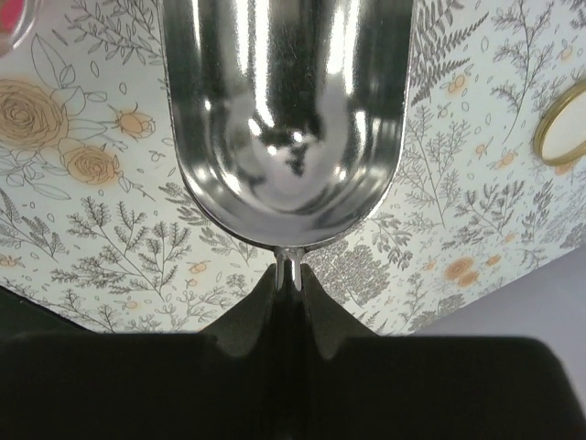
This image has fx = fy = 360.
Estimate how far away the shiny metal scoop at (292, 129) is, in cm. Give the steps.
Physical size ≈ 7.9 cm
Edges: (174, 129), (402, 129)
Apparent size = 402 - 174 = 228 px
Depth = focal length · physical size / apparent size = 360 · 7.9 / 228 = 12.5 cm
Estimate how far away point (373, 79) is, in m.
0.116
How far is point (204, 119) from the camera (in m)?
0.123
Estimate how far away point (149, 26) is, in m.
0.180
